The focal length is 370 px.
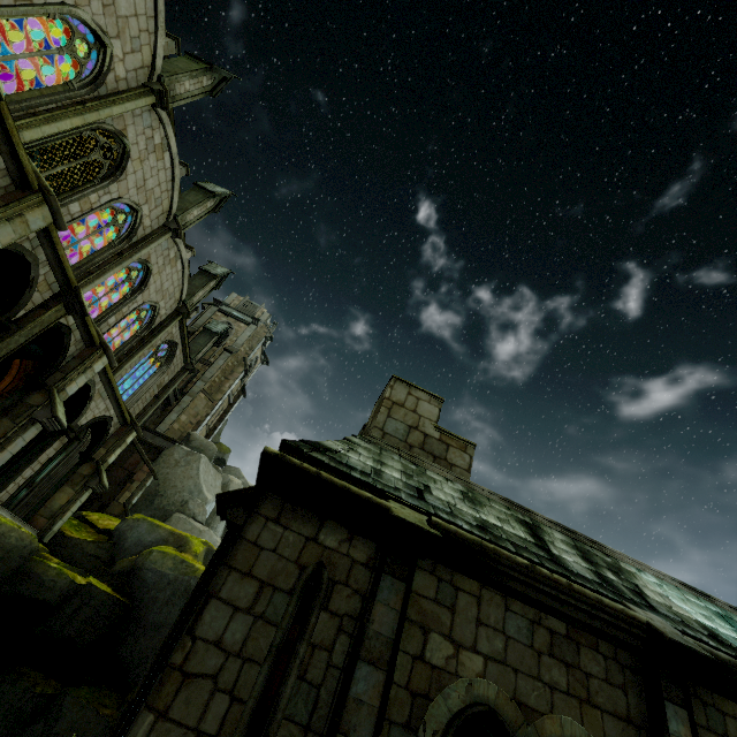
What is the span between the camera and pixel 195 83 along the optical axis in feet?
53.0

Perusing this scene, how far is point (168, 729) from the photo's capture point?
10.9ft

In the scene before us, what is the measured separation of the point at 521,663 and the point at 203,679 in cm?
354

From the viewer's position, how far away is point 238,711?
3523 millimetres

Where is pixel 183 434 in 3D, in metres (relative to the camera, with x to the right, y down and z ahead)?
(-14.28, 5.12, 28.47)

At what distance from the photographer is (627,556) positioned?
24.2 ft

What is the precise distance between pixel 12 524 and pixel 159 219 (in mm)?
13998

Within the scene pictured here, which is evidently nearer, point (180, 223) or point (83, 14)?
point (83, 14)

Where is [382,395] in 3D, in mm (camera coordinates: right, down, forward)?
(334, 627, 8539)

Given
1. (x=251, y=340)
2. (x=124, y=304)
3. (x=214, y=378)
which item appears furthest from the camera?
(x=251, y=340)

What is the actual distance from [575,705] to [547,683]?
36 centimetres

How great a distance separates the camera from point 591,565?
6.21 m

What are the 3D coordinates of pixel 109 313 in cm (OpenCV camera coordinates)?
(-1254, -265, 1788)

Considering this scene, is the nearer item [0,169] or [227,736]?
[227,736]

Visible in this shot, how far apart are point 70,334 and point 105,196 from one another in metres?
6.15

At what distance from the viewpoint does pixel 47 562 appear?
39.2 ft

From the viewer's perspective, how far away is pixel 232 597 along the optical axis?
403 cm

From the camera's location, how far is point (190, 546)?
17.1 metres

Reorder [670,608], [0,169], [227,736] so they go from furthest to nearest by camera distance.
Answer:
[0,169], [670,608], [227,736]

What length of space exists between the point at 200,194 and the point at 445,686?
23.5 meters

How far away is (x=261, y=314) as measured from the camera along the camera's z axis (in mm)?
38281

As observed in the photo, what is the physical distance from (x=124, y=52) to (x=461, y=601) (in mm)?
18762

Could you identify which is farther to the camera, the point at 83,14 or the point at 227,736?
the point at 83,14
